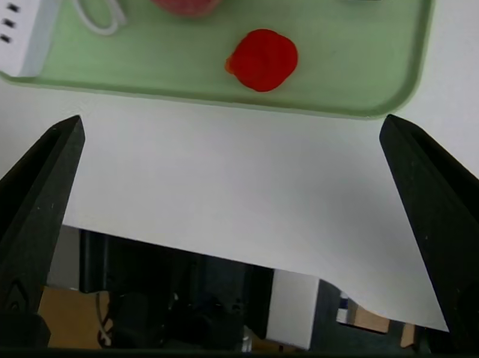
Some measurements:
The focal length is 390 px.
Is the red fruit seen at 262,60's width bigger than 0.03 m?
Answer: Yes.
